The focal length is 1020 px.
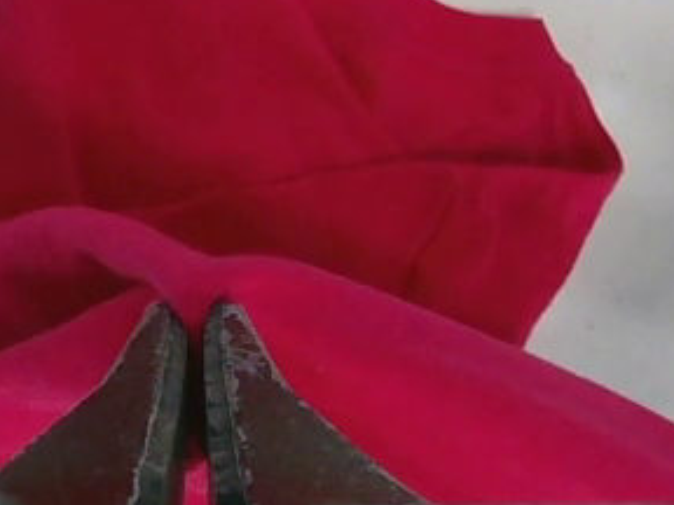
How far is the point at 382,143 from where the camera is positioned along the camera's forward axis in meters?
0.347

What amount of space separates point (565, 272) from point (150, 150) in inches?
7.10

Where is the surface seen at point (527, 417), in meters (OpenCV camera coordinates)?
(0.040, 0.036, 0.228)

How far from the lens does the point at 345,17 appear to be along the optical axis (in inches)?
12.99

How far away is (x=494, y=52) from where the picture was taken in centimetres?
36.6

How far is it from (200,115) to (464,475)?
0.466 feet

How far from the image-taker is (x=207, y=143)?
0.313 metres

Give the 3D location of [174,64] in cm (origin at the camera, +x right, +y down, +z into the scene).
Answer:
(-5.0, -5.7, 30.1)

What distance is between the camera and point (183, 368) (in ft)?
0.381

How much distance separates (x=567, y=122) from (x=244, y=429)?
1.040 ft

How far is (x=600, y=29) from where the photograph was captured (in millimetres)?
396

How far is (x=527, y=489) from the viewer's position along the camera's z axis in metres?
0.232

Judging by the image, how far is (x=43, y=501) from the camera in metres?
0.075

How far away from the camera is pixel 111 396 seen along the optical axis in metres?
0.102

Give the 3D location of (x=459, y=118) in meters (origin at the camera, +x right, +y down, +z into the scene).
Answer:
(0.042, -0.047, 0.362)
